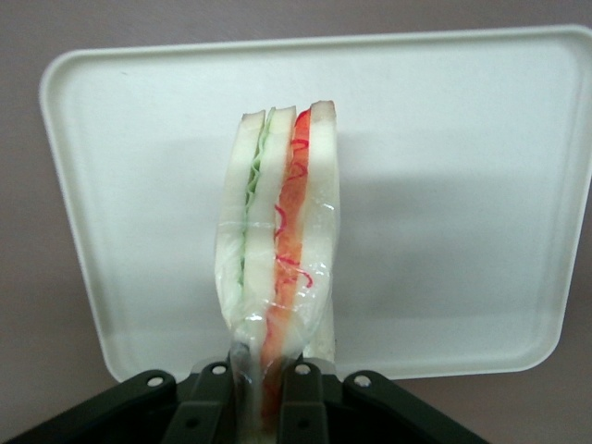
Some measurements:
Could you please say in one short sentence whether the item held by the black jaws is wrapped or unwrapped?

It is wrapped in clear plastic.

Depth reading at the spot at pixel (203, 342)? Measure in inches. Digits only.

12

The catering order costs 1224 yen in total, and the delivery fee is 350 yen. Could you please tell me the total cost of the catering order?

1224 yen.

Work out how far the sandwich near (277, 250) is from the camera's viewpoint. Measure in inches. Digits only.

5

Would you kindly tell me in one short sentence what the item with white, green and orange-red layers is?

It is a sandwich.

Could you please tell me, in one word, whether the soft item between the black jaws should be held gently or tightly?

Gently.

